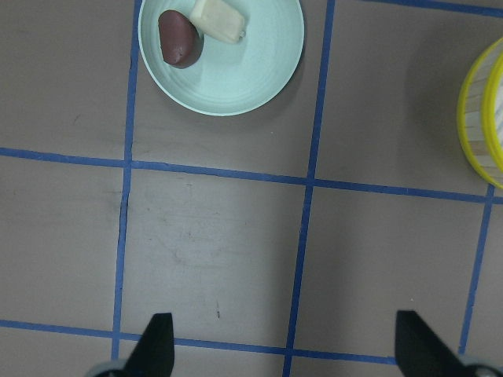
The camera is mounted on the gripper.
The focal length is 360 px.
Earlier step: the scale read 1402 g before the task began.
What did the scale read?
The scale read 1402 g.
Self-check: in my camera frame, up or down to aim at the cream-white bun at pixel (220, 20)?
up
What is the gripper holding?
The gripper isn't holding or touching anything that can be seen.
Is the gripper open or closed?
The gripper looks open, with its two dark fingertips well apart.
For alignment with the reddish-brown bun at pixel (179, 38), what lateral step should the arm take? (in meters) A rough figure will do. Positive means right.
-0.10
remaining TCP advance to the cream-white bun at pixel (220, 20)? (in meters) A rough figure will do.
0.29
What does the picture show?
A grid-lined grey surface holds a pale plate with a reddish-brown item and a cream-white item on it, with part of a yellow round object at the right and dark gripper fingertips at the bottom.
